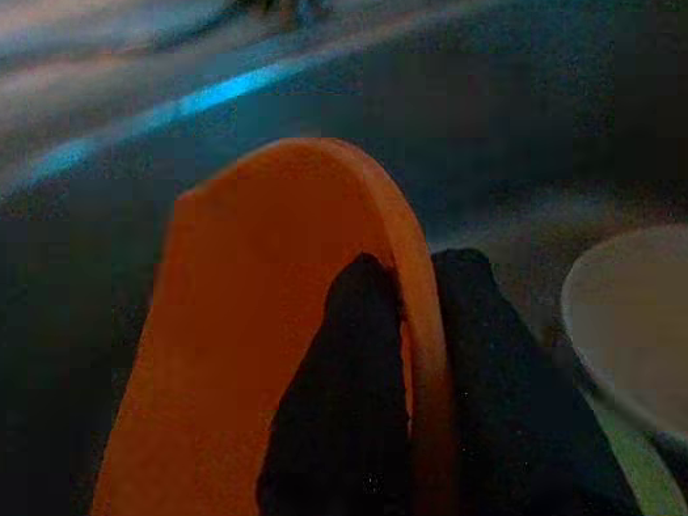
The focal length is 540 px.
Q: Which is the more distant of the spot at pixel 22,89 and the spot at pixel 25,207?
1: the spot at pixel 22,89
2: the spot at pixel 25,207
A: 1: the spot at pixel 22,89
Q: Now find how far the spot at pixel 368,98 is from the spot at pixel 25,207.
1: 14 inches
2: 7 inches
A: 2: 7 inches
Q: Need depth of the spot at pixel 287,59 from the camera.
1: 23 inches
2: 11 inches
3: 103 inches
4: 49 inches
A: 2: 11 inches
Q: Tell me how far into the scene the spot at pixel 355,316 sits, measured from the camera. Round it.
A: 3 inches
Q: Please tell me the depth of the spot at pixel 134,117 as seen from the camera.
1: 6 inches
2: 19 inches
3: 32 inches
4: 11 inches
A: 4: 11 inches
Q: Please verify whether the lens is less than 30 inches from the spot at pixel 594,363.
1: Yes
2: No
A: 1: Yes
